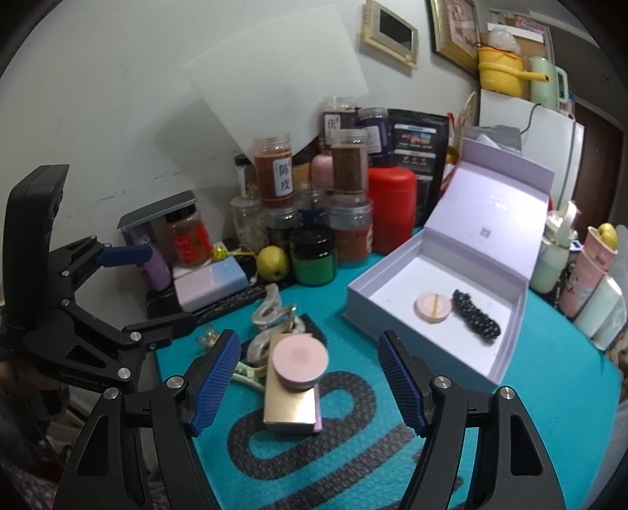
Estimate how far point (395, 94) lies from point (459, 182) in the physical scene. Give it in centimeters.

Approximately 34.6 centimeters.

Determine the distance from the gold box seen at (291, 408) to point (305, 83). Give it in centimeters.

Straight line: 47.6 centimeters.

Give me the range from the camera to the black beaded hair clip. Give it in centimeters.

Around 27.6 centimeters.

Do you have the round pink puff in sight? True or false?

true

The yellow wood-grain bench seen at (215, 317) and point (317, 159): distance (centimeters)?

I don't see the yellow wood-grain bench anywhere in the frame.

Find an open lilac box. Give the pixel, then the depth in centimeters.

(506, 310), 29.8 centimeters

